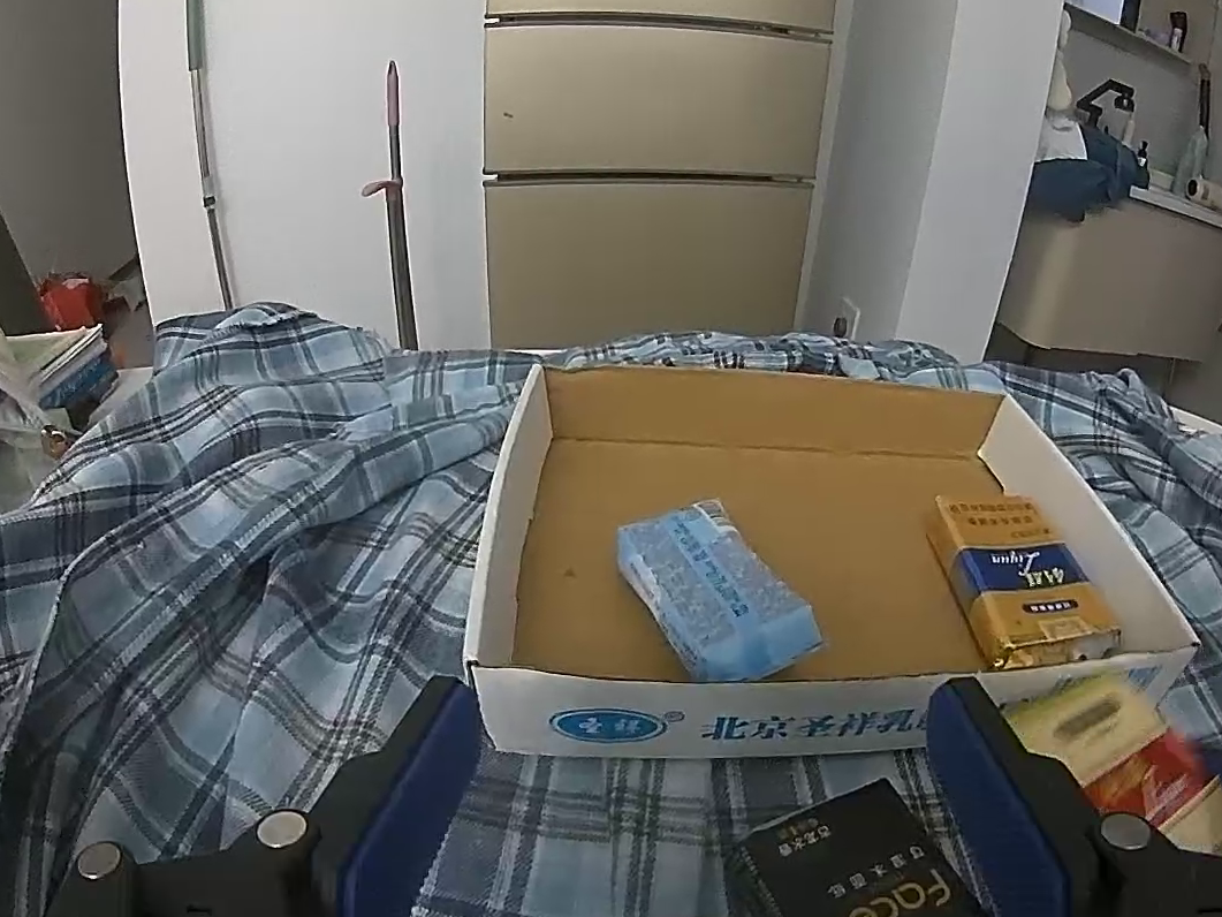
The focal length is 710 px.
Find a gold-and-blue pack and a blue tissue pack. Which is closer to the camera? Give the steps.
Gold-and-blue pack: pixel (1027, 600), depth ~ 25.0 cm
Blue tissue pack: pixel (727, 615), depth ~ 21.7 cm
Comparison: 21.7 < 25.0
Answer: blue tissue pack
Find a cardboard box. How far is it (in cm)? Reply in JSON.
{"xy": [829, 475], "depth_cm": 33.5}
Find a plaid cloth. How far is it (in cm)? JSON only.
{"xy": [234, 584], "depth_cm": 21.5}
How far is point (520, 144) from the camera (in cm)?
93.1
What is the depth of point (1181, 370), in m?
1.854
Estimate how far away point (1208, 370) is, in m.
1.746
